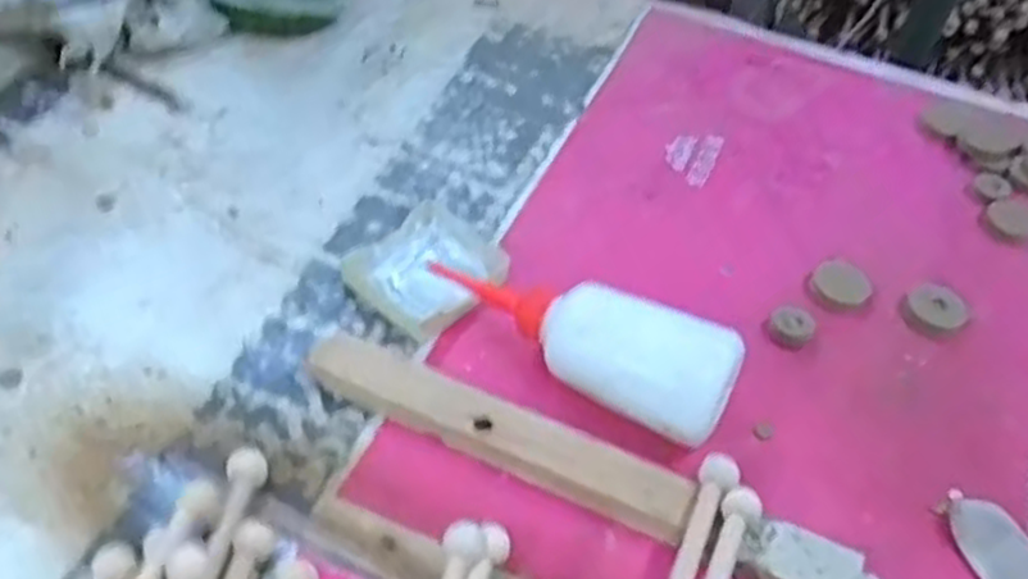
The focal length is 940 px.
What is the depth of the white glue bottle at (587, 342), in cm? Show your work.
Edges: (428, 268), (737, 379)
Real size ≈ 17.8 cm
Size in the image = √((737 - 428)² + (379 - 268)²) = 328 px
Distance from the camera = focal length × real size / size in the image = 940 × 17.8 / 328 = 51.0 cm
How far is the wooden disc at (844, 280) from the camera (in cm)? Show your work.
Edges: (814, 269), (869, 299)
Real size ≈ 3.8 cm
Size in the image = √((869 - 814)² + (299 - 269)²) = 63 px
Distance from the camera = focal length × real size / size in the image = 940 × 3.8 / 63 = 56.7 cm
